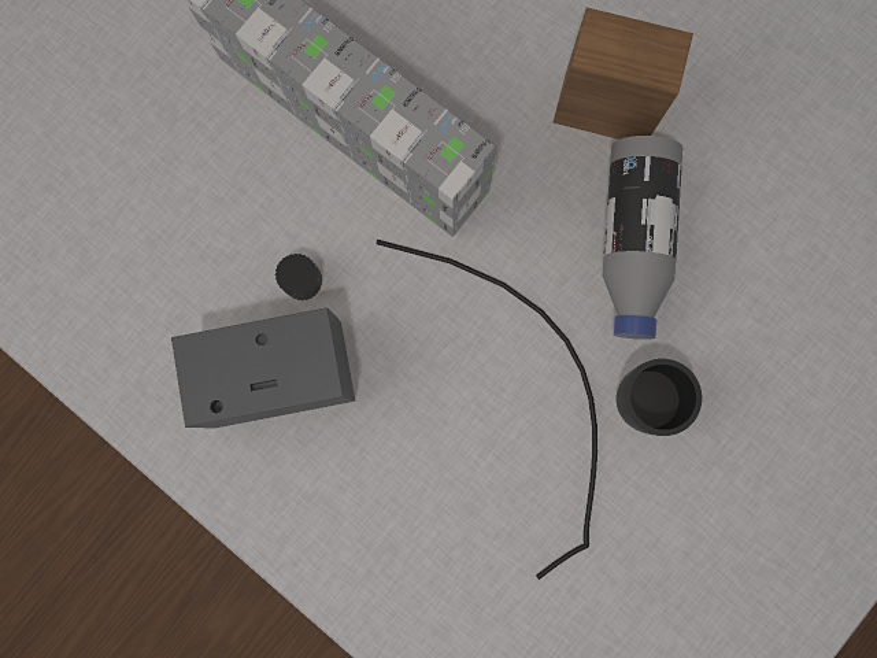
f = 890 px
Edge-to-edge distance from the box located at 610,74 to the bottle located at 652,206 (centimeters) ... 1.0
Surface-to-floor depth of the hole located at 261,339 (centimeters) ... 0.6
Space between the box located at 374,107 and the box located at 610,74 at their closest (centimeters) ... 7.3
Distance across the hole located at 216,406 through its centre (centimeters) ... 0.9
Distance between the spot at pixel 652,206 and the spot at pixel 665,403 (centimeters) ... 14.4
